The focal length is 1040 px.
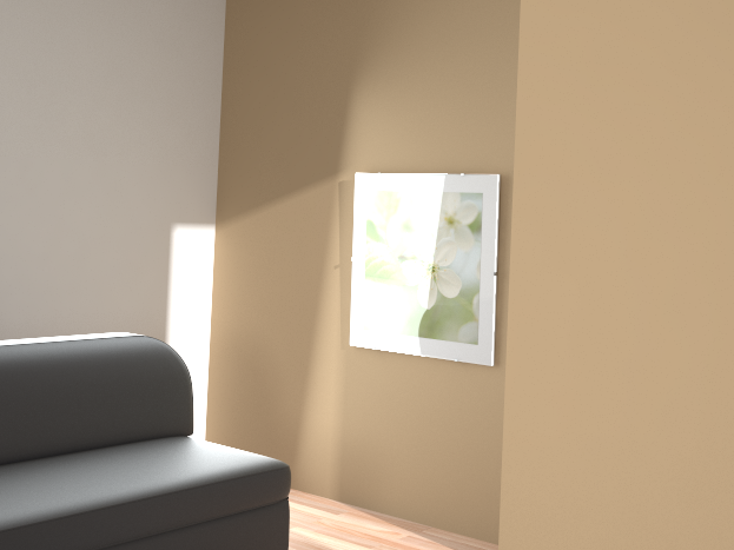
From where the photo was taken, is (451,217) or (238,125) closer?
(451,217)

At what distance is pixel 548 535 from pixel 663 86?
41cm

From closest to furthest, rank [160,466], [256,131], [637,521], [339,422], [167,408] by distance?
1. [637,521]
2. [160,466]
3. [167,408]
4. [339,422]
5. [256,131]

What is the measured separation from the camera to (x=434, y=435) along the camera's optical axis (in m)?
4.66

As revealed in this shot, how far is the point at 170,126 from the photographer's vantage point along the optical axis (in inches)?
209

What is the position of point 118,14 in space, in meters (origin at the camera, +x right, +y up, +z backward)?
(-1.21, 1.27, -5.03)

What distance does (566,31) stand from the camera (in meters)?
0.92

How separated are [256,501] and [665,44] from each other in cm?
304

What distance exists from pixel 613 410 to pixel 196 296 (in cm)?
476

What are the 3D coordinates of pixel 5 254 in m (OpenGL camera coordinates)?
(-1.60, 0.09, -4.69)

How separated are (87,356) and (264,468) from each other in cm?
82

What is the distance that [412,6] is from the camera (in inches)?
185

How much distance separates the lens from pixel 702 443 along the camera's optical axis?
2.78ft

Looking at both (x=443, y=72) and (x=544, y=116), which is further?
(x=443, y=72)

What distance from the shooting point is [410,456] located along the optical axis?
4.74 metres

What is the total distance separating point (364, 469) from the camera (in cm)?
493

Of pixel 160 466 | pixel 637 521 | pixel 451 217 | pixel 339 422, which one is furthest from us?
pixel 339 422

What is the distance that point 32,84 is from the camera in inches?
186

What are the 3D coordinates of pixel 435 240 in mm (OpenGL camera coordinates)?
(304, 153, -4592)

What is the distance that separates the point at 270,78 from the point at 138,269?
117cm

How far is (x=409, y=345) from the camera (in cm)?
471

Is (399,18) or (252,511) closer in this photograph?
(252,511)

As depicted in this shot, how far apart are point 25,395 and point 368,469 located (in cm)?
176
